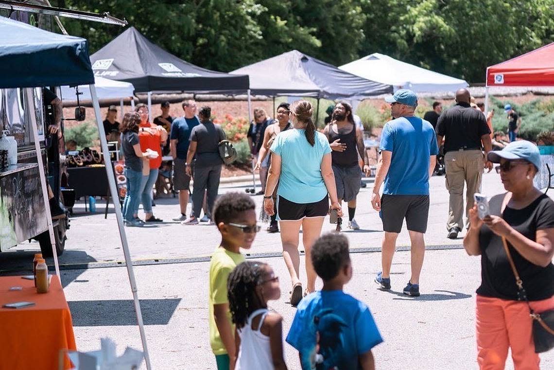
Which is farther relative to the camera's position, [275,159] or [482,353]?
[275,159]

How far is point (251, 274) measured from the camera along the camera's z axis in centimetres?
394

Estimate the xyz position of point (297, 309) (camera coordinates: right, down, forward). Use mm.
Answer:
(91, 548, 4102)

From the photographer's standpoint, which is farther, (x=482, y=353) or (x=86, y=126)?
(x=86, y=126)

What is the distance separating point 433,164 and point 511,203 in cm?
431

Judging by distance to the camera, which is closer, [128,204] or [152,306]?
[152,306]

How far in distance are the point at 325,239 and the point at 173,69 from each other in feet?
49.3

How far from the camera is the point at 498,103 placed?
35.7 metres

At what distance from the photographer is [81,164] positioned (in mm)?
17062

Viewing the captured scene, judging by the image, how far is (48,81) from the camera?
5664 millimetres

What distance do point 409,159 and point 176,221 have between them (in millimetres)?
7540

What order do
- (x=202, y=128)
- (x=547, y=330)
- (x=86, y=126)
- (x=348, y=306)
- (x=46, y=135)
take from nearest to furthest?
1. (x=348, y=306)
2. (x=547, y=330)
3. (x=46, y=135)
4. (x=202, y=128)
5. (x=86, y=126)

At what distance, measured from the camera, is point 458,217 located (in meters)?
12.3

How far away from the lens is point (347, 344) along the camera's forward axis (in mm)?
3928

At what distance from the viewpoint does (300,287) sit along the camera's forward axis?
26.8 ft

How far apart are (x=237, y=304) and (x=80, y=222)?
1218 centimetres

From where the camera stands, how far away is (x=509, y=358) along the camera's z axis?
6.86 m

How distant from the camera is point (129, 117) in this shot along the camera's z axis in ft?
46.7

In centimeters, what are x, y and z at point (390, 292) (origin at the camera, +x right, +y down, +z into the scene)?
(109, 103, 893)

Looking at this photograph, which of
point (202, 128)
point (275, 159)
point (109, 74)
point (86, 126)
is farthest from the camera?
point (86, 126)

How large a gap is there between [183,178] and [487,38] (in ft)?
102

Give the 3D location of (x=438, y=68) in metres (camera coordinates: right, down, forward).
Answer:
(7.84, -5.66, 45.38)

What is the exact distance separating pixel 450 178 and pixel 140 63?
854 cm
